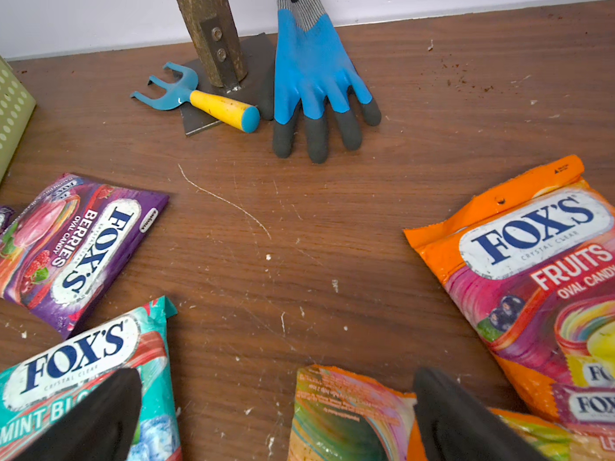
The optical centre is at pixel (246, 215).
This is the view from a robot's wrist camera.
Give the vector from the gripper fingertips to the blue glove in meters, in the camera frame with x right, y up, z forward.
0.054, 0.196, 0.228

